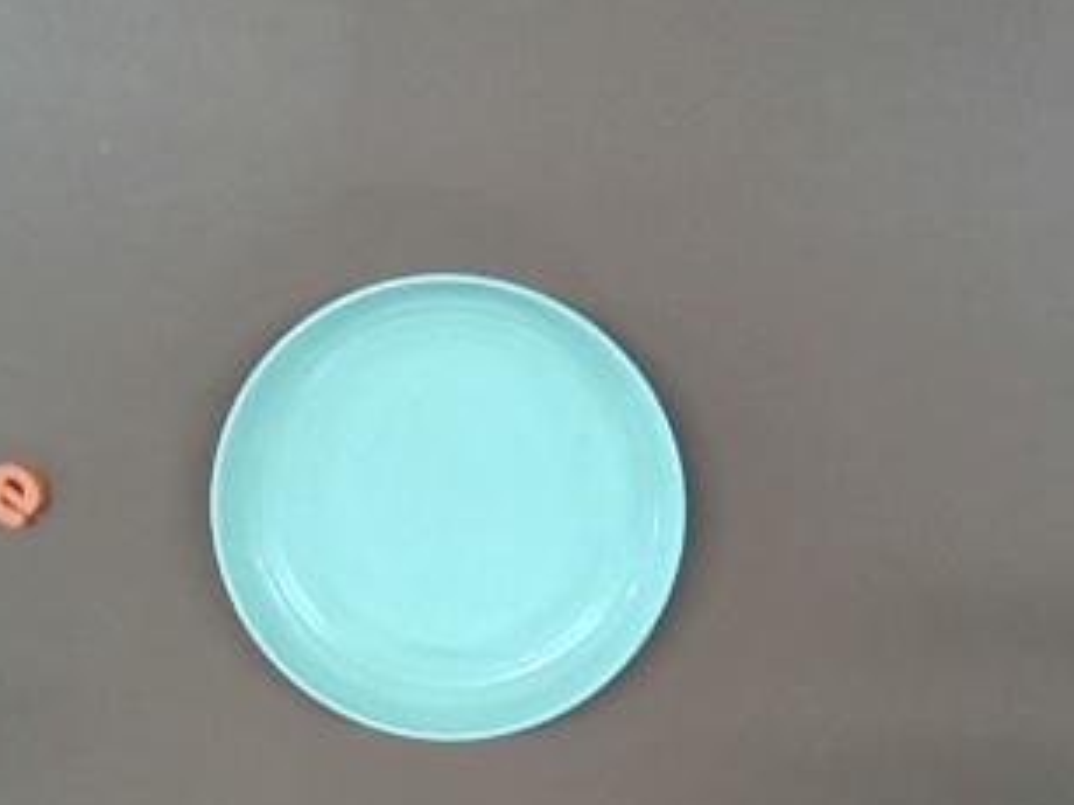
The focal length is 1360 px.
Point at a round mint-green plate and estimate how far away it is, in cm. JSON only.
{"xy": [449, 481], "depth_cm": 58.4}
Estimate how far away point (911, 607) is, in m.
0.593
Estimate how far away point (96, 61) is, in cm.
56.1
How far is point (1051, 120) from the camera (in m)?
0.554
